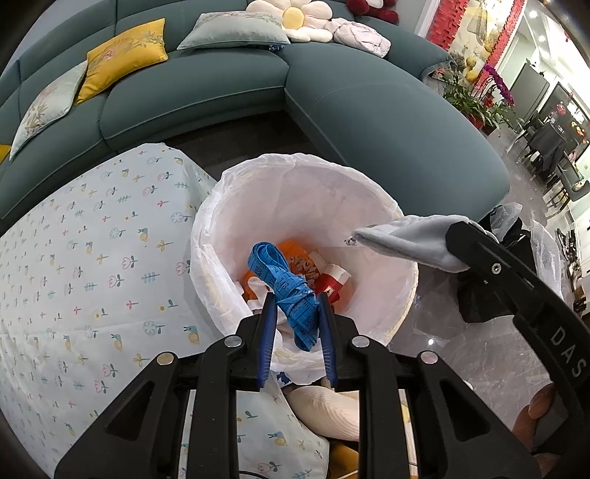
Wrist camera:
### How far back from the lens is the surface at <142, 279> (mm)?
~210 millimetres

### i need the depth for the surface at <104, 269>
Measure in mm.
~204 millimetres

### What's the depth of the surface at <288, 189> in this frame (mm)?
~313 millimetres

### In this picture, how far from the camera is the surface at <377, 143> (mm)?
~470 millimetres

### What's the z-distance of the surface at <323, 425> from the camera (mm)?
~252 millimetres

